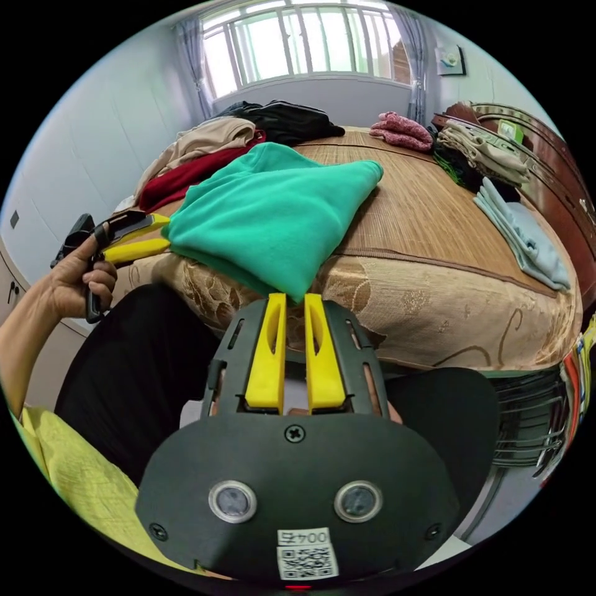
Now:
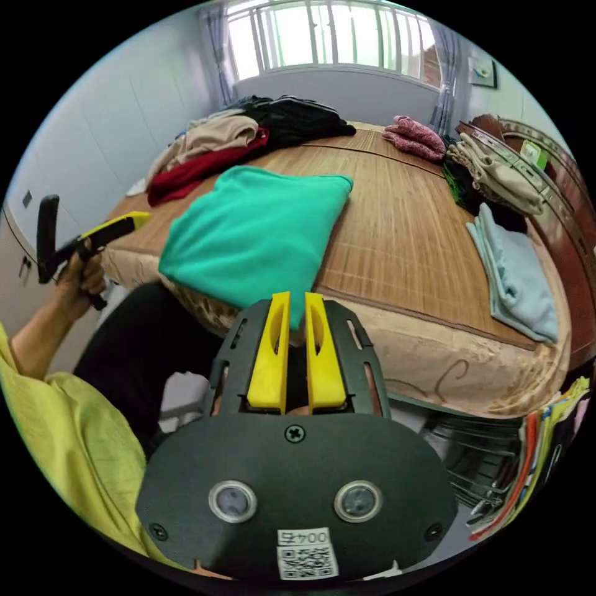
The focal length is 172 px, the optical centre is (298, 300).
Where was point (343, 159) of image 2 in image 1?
[345, 153]
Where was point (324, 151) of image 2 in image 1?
[323, 148]
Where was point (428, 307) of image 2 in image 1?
[480, 264]
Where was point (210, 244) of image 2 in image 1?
[246, 210]
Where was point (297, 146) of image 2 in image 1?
[294, 146]
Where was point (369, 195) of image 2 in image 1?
[386, 178]
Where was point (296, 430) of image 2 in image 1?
on the gripper
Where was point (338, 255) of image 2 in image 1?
[388, 223]
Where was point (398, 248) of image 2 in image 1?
[435, 217]
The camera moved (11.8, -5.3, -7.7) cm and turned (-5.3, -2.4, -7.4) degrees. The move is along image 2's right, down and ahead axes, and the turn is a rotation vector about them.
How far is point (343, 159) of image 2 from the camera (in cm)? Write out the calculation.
Same point in image 1: (345, 153)
Lens distortion: too large to triangulate
Estimated depth ≈ 57.5 cm
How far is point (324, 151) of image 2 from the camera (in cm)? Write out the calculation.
Same point in image 1: (323, 148)
Lens distortion: too large to triangulate
Estimated depth ≈ 62.8 cm
